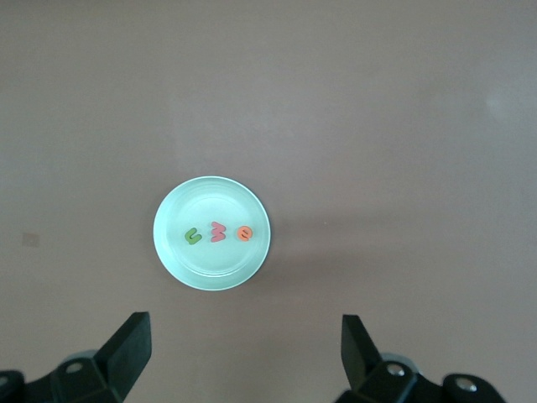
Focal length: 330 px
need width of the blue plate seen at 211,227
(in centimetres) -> 19.7 cm
